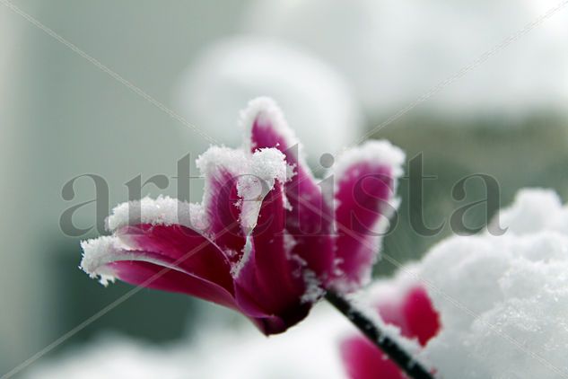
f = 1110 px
### I need the length of the flower at (258, 227). No need to be exact.
0.06 m.

